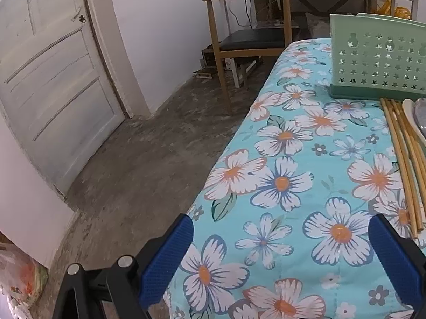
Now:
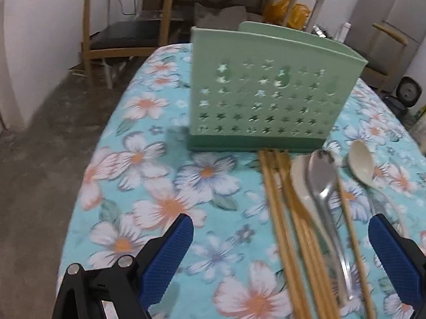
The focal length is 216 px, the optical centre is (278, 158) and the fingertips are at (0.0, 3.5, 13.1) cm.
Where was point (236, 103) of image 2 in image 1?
[363, 62]
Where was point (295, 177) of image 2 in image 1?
[406, 113]
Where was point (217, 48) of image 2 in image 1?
[347, 26]
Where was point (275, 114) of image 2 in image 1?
[389, 71]
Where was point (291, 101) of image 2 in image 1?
[398, 61]
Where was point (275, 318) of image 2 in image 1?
[389, 189]
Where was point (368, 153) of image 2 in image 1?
out of view
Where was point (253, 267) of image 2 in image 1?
[377, 156]
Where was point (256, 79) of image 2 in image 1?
[374, 46]
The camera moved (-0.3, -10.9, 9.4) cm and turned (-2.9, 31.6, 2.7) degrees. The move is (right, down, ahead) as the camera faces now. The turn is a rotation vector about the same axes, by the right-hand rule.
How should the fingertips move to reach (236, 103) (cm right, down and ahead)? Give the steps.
Same point in image 1: (363, 62)
Lens distortion: too large to triangulate
Depth by eye ≈ 21.4 cm
Right of the camera ≈ -4.3 cm
Down from the camera ≈ -5.7 cm
Offset = (right, down, depth) - fingertips = (-4.3, -5.7, 21.4) - (0.0, 3.5, 13.1) = (-4.3, -9.2, 8.3) cm
Would the fingertips close on that exact spot? no
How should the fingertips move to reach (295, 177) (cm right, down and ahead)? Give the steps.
Same point in image 1: (406, 113)
Lens distortion: too large to triangulate
Depth by eye ≈ 22.5 cm
Right of the camera = (x - centre x) · depth / focal length = (295 - 278) · 22.5 / 216 = 1.8 cm
Down from the camera = (y - centre y) · depth / focal length = (177 - 158) · 22.5 / 216 = 2.0 cm
Offset = (right, down, depth) - fingertips = (1.8, 2.0, 22.5) - (0.0, 3.5, 13.1) = (1.8, -1.5, 9.4) cm
Would the fingertips close on that exact spot? no
